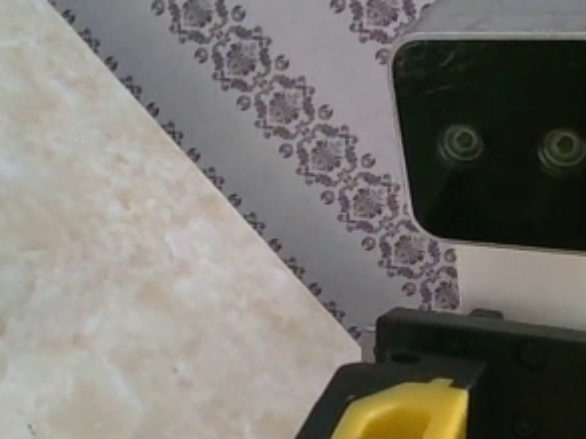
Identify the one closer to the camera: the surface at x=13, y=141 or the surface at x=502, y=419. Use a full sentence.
Looking at the surface at x=13, y=141 and the surface at x=502, y=419, what sits nearer the lens is the surface at x=502, y=419.
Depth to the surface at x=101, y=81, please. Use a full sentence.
Measured from the camera, the surface at x=101, y=81 is 72 cm away.
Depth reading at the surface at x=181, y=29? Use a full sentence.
The distance between the lens and the surface at x=181, y=29 is 78 cm.
